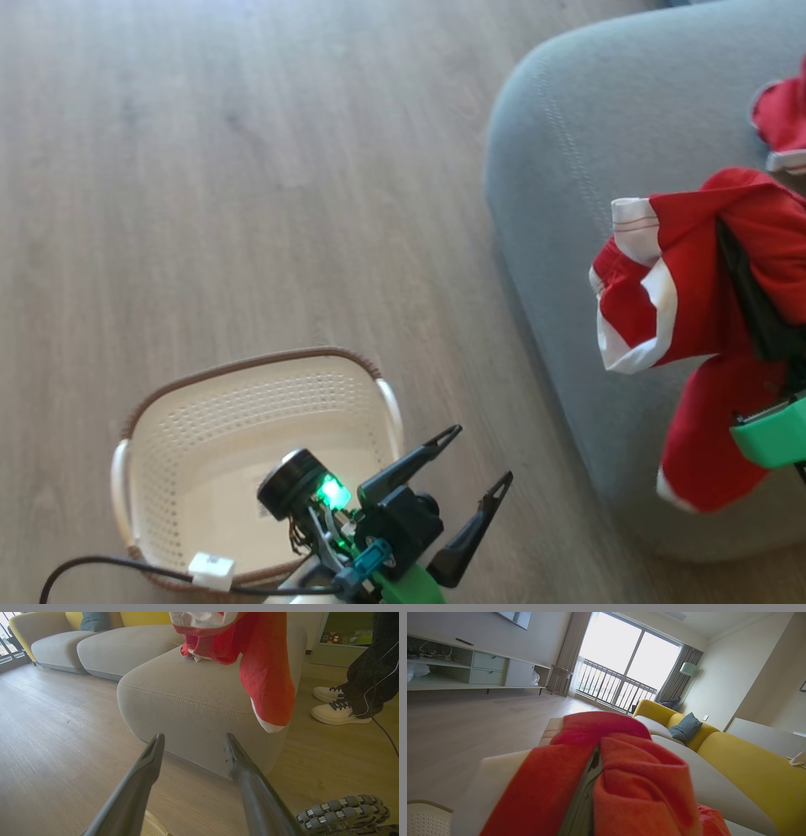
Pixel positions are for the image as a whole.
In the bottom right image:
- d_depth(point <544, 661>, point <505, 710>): 1.35 m
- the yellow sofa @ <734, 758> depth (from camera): 1.17 m
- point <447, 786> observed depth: 0.64 m
